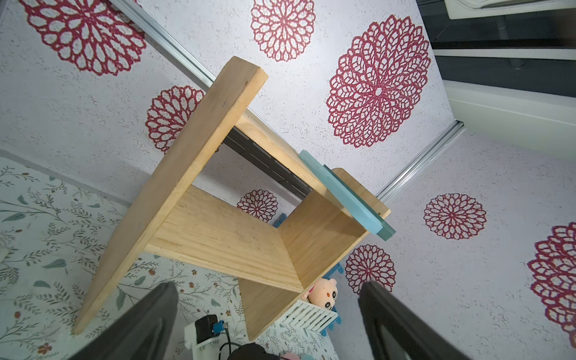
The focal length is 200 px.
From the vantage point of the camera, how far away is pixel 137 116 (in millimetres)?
520

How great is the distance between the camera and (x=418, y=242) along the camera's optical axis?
0.765 metres

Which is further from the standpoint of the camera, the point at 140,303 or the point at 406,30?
the point at 406,30

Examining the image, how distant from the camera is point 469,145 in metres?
0.777

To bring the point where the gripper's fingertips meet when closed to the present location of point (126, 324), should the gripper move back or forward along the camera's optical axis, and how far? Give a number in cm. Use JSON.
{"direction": "back", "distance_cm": 2.6}

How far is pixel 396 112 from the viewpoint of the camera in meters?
0.710

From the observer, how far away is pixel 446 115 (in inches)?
30.64

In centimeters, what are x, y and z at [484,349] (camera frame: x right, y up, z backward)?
(58.6, -44.5, -56.0)

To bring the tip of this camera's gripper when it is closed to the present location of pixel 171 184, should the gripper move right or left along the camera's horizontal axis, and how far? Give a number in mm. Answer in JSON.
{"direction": "left", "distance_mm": 134}

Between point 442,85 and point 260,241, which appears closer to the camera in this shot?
point 260,241

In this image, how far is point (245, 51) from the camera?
0.504m

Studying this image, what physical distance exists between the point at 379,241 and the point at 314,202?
19.21 inches

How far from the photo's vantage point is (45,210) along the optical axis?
415mm

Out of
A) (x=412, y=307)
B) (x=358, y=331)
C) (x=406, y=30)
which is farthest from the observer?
(x=358, y=331)

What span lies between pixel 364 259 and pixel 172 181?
87.1 cm

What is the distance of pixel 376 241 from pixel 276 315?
1.866 feet

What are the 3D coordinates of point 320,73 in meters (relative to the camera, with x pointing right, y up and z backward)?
(0.134, 0.282, -0.576)

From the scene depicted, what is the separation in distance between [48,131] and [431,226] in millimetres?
1197

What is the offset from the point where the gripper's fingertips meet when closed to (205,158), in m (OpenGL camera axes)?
(-0.081, 0.073, -0.144)

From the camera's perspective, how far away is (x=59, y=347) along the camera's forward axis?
301 mm

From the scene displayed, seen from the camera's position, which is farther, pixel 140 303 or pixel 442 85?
pixel 442 85

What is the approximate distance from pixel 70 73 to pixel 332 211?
0.666 m

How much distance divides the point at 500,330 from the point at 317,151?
693mm

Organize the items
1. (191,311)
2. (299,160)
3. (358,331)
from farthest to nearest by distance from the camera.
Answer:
(358,331) → (191,311) → (299,160)

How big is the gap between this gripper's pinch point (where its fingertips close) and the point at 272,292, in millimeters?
518

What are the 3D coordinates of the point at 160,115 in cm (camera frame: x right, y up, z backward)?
(-30.1, 15.6, -53.4)

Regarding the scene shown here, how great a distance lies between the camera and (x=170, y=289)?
0.300 feet
